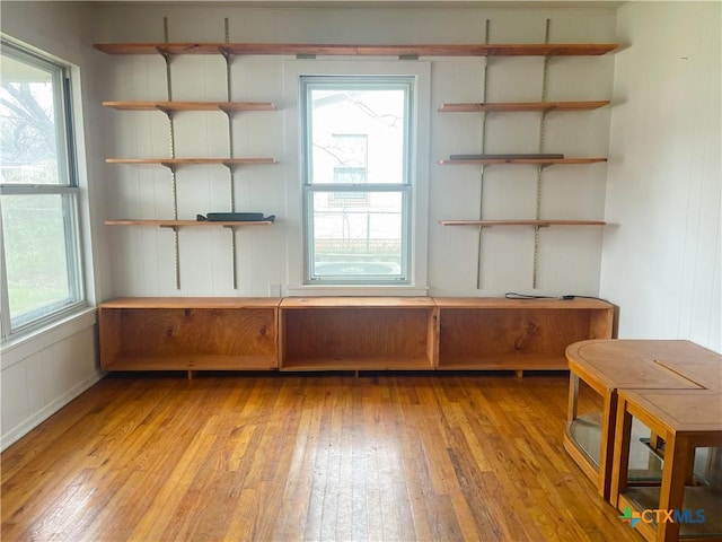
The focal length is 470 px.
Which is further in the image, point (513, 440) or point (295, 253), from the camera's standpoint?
point (295, 253)

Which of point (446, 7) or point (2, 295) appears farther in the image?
point (446, 7)

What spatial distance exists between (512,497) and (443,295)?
72.1 inches

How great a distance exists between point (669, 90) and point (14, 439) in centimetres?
432

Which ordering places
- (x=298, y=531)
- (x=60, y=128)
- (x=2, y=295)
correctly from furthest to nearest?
(x=60, y=128)
(x=2, y=295)
(x=298, y=531)

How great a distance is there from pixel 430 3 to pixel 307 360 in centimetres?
279

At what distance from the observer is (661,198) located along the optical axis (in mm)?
2951

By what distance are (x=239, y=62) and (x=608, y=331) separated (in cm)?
340

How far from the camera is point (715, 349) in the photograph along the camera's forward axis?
2.51 metres

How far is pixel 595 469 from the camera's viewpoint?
2201mm

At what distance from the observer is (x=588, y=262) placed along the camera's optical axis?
12.2 feet

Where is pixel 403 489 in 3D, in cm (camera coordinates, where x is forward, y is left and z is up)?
(217, -20, -101)

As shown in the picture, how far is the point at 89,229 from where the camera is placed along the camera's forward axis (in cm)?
337

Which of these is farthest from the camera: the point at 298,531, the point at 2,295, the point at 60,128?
the point at 60,128

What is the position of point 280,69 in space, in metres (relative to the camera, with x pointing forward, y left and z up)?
(3.50, 0.60, 1.51)

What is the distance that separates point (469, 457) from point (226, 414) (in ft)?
4.96

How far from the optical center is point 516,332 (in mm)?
3770

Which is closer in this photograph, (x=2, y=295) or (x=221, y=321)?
(x=2, y=295)

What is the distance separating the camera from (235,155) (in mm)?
3576

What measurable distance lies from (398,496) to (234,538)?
2.38 feet

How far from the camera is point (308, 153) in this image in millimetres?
3662

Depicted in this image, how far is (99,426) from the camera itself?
2785 mm

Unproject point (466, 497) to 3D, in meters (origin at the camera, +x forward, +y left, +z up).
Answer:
(2.11, -0.48, -1.02)
